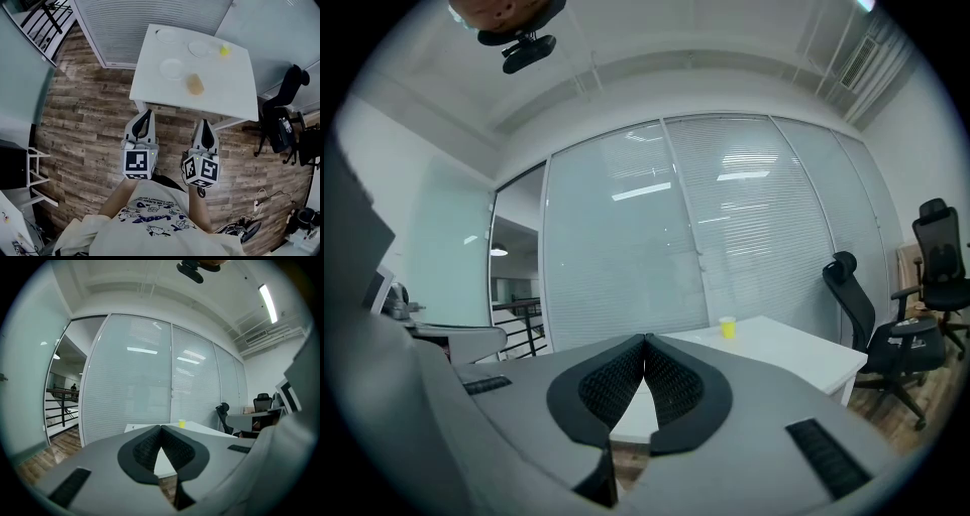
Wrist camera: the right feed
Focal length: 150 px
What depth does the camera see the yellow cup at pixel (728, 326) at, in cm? 54.2 centimetres.
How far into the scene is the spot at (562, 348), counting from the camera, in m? 0.887 metres.
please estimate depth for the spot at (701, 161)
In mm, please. 924 millimetres.
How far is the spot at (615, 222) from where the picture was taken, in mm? 953 millimetres.
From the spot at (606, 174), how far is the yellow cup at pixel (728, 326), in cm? 119.1 centimetres.
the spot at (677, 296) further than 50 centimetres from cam Yes.
